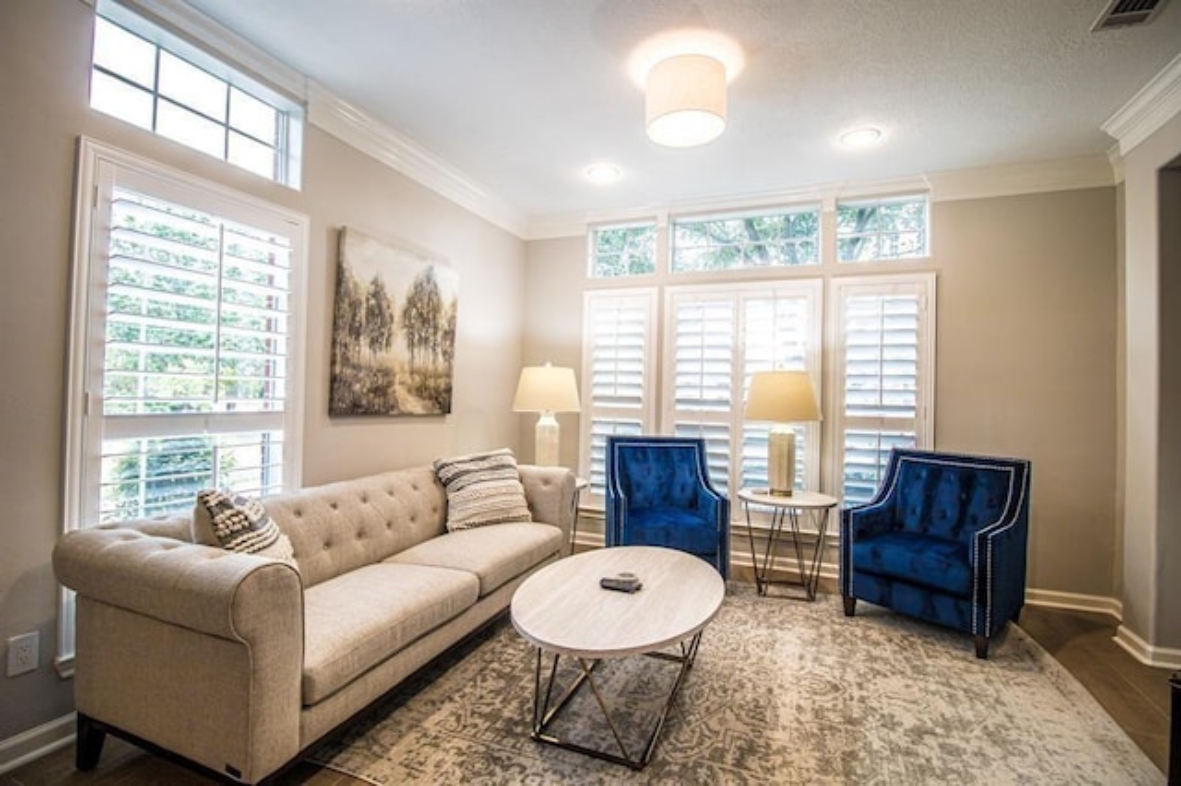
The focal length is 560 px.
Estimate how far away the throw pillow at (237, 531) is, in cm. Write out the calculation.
Endpoints: (191, 522), (293, 548)
Real size ≈ 37.3 cm
Size in the image = sqrt((293 - 191)^2 + (548 - 522)^2) = 105 px
Depth = focal length * real size / size in the image = 560 * 37.3 / 105 = 198.9 cm
